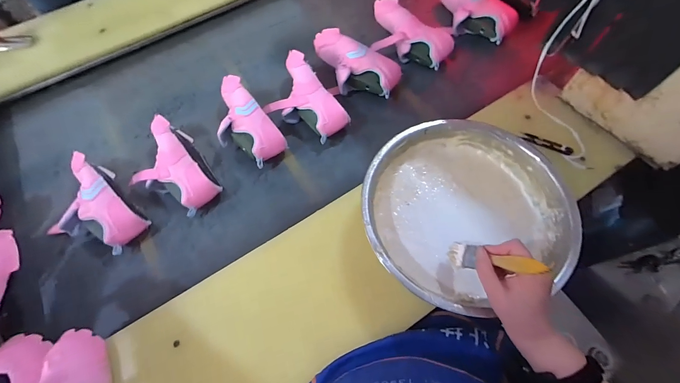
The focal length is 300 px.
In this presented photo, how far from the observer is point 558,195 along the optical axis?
500mm

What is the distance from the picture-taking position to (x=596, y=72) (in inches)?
23.94

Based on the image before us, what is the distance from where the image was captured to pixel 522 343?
37.1cm

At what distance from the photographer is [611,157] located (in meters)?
0.623

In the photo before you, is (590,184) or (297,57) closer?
(590,184)

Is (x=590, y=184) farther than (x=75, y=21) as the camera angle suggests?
No

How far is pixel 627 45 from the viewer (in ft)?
1.794

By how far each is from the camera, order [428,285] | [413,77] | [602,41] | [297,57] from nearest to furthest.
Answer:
[428,285]
[602,41]
[297,57]
[413,77]

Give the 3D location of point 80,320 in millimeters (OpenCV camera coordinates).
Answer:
(-518, 258, 596)

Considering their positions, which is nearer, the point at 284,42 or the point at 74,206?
the point at 74,206

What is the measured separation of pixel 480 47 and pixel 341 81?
0.443m

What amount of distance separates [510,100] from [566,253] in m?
0.404

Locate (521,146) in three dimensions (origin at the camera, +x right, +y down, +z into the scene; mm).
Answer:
(330, -82, 543)

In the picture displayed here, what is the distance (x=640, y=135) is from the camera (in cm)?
61.4

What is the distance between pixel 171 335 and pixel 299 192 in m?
0.353

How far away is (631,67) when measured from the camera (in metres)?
0.557

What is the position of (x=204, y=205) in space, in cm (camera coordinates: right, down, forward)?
(-29.5, 3.0, 65.0)

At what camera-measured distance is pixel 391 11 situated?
2.739 feet

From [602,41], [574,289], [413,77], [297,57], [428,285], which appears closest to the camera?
[428,285]

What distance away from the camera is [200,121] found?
2.616ft

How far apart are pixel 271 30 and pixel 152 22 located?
1.229 ft

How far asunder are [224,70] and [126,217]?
497 mm

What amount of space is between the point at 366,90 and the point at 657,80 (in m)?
0.579
